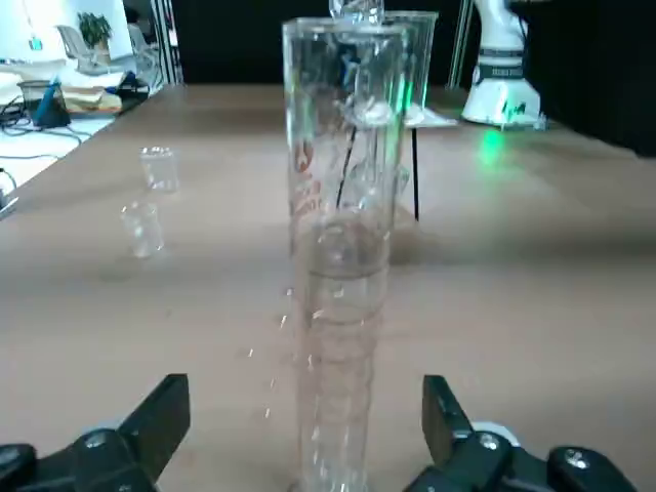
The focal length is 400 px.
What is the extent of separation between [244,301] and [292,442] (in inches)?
6.24

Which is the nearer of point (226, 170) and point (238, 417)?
point (238, 417)

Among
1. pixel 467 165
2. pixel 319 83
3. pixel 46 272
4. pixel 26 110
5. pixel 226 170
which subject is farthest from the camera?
pixel 26 110

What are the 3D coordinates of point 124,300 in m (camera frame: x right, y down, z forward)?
(-0.198, 0.048, 0.382)

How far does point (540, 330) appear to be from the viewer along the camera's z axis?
360mm

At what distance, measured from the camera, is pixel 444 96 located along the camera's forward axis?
4.719ft

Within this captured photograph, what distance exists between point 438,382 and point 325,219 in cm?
6.4

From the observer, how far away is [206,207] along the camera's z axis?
572 millimetres

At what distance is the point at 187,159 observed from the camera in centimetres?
75.8

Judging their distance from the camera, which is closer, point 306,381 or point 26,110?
point 306,381

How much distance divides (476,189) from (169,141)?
0.632 m

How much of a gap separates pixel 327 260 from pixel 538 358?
278 millimetres

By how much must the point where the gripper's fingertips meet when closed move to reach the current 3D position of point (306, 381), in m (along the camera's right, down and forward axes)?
(-0.002, 0.007, 0.020)

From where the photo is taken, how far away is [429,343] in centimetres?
34.2

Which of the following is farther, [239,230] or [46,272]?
[239,230]

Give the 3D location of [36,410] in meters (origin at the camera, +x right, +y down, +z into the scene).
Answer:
(-0.204, 0.111, 0.274)

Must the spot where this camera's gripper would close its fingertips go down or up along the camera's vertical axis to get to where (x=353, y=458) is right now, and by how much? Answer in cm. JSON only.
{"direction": "down", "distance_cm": 6.2}

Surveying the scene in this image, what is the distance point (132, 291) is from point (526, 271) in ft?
1.380

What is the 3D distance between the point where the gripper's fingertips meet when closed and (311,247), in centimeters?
5.8

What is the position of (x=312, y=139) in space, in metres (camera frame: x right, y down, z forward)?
(-0.005, -0.031, 0.111)

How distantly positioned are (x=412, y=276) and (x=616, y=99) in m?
0.847

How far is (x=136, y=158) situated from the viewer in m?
0.758

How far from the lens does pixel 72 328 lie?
13.63 inches

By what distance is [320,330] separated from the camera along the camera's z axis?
15.1cm

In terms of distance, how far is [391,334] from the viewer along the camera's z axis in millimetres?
351

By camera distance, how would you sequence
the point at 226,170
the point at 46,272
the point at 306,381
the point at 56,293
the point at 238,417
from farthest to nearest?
the point at 226,170, the point at 46,272, the point at 56,293, the point at 238,417, the point at 306,381

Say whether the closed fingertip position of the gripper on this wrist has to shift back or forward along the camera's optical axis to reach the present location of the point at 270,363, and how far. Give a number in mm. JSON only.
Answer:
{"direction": "forward", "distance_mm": 162}
